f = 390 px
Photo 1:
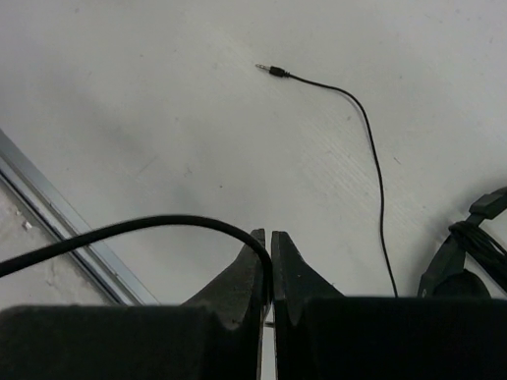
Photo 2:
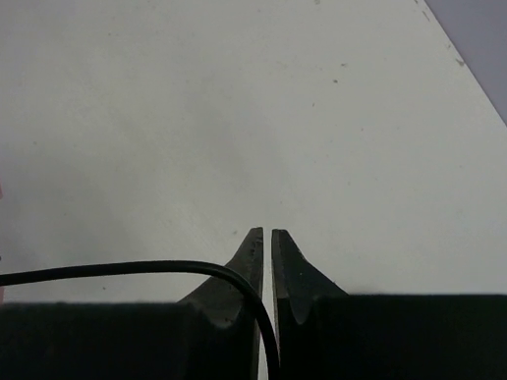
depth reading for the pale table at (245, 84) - 0.453 metres.
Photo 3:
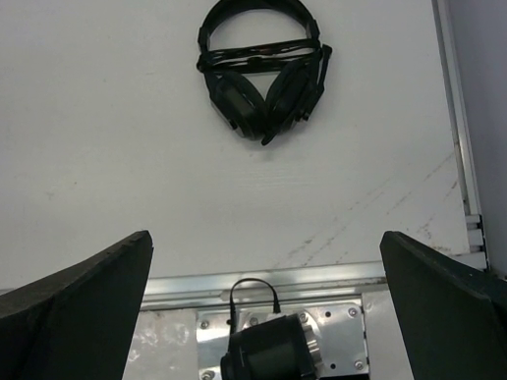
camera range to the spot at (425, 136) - 0.492 metres.
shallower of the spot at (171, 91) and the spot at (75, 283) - The spot at (75, 283).
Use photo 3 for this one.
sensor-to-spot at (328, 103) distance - 0.505 metres.
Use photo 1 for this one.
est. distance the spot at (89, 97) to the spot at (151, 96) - 0.066 metres.
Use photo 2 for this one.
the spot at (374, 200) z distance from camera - 0.487 metres.
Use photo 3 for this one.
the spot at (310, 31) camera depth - 0.484 metres.
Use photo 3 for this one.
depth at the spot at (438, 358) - 0.100 metres.
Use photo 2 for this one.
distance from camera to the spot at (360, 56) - 0.502 metres.
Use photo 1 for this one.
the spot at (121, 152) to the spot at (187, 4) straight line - 0.165 metres.
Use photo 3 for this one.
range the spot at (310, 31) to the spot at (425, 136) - 0.202 metres.
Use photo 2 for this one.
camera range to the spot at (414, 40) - 0.530 metres.
